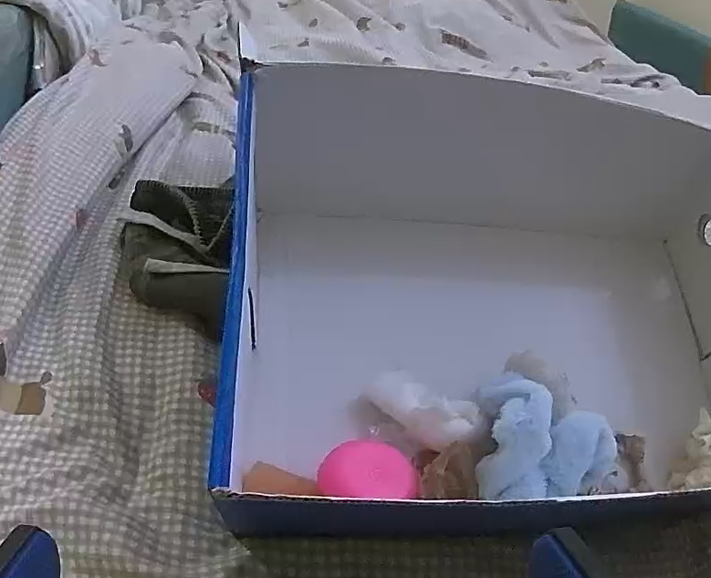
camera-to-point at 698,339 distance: 368 mm
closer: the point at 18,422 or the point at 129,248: The point at 18,422
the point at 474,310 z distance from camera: 359 mm
